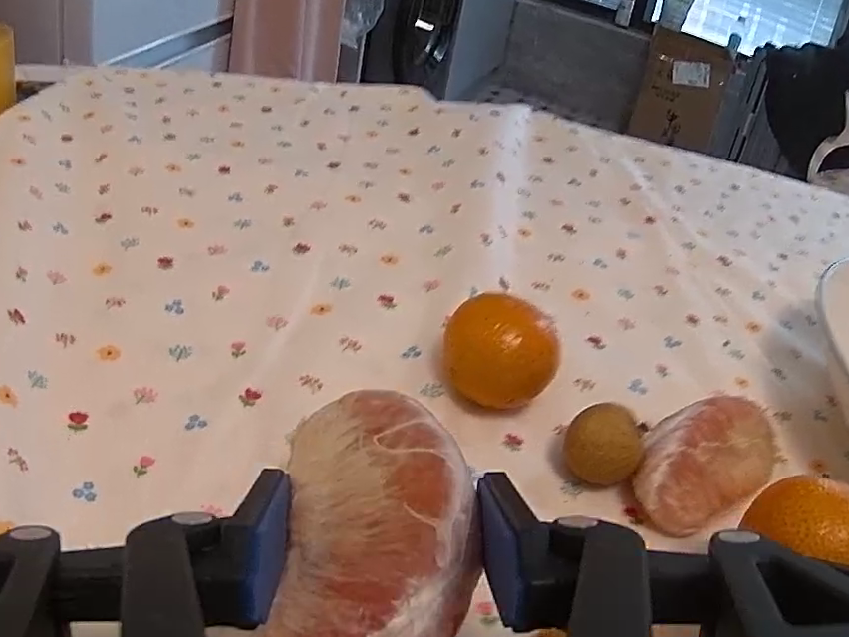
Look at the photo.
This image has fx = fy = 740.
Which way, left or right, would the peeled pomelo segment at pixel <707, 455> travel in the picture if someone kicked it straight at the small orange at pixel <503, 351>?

left

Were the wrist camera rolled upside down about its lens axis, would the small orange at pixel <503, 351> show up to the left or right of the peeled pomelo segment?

right

